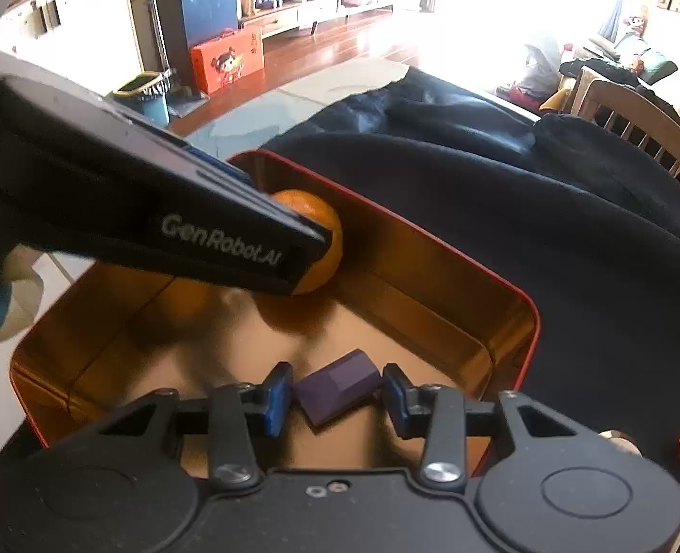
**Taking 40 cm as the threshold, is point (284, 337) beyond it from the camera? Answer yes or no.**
no

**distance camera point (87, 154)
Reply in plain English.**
The depth is 4.1 cm.

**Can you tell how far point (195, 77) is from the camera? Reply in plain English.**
Roughly 169.5 cm.

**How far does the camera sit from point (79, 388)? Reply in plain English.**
Around 15.2 cm.

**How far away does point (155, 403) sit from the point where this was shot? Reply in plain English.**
Roughly 7.9 cm.

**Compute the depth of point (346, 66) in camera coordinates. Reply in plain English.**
Around 41.5 cm.

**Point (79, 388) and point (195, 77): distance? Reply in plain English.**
Best guess: 207.7 cm.

